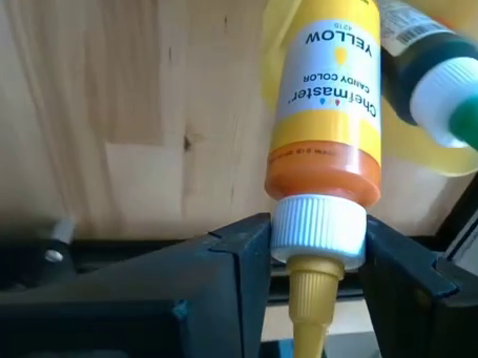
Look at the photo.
Prompt: If the robot turned its wrist camera as little as possible so that the white cap at x=318, y=227 ended up dead centre, would it turn left or right?
Response: right

Prompt: Would turning the camera to the left make the white cap at x=318, y=227 drift toward the edge of the frame?
Response: yes

